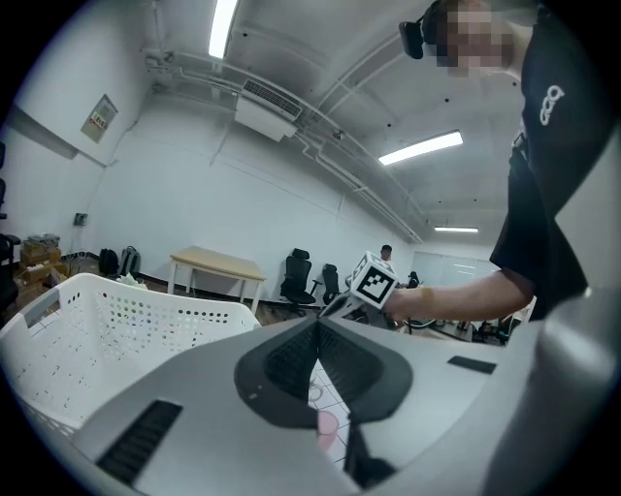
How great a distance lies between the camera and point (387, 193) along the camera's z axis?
377.3cm

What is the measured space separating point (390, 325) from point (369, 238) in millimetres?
3892

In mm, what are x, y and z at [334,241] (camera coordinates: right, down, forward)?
(475, -117, 3266)

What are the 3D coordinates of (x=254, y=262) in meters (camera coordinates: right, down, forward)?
(-1.014, 0.264, 2.434)

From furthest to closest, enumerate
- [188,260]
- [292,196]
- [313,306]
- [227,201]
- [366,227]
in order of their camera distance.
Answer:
[366,227] → [313,306] → [292,196] → [227,201] → [188,260]

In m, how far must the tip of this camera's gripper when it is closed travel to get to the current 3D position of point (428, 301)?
0.248

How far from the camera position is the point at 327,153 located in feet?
8.846

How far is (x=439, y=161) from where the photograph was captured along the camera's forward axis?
221.0 cm

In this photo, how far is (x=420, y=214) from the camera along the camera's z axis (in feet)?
14.493

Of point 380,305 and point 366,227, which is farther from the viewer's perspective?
point 366,227

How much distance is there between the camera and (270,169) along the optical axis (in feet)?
7.916

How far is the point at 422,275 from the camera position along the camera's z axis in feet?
14.661

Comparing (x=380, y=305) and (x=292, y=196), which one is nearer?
(x=380, y=305)

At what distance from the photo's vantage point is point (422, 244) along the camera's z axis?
4.810 metres

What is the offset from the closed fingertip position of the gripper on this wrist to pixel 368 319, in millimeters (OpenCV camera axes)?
(97, 85, 144)

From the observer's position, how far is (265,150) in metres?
2.320

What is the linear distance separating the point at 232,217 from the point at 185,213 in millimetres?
741

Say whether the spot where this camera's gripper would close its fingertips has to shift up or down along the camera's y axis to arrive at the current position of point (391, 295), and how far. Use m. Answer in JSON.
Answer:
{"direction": "down", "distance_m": 0.045}

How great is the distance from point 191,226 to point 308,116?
101.84 inches

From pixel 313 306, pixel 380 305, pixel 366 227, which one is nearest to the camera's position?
pixel 380 305

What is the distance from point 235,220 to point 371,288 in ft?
8.053

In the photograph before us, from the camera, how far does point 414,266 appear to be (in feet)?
15.786

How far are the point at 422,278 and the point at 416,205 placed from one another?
2.809 m

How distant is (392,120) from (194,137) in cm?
332.2

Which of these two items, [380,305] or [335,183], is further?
[335,183]

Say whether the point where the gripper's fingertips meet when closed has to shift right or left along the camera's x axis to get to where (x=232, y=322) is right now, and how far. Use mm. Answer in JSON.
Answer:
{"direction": "left", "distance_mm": 189}

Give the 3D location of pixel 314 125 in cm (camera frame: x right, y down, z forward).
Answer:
(3.0, -212.5, 212.1)
